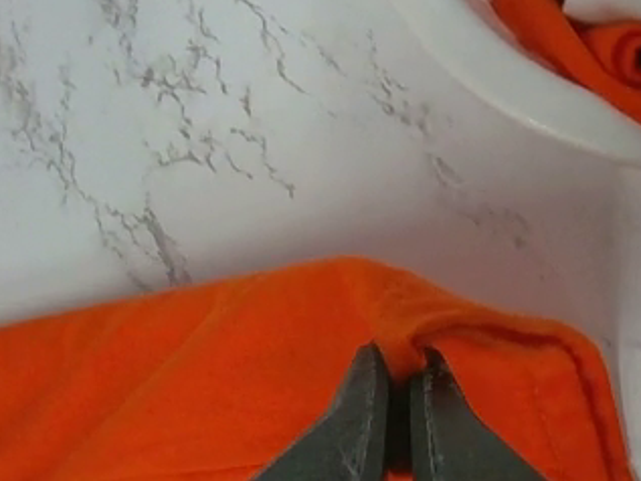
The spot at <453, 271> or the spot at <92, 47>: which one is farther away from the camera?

The spot at <92, 47>.

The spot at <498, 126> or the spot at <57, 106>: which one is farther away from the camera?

The spot at <57, 106>.

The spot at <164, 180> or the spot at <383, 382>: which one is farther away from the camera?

The spot at <164, 180>.

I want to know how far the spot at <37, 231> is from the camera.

~11.8 in.

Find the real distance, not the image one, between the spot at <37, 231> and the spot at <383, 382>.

~8.3 in.

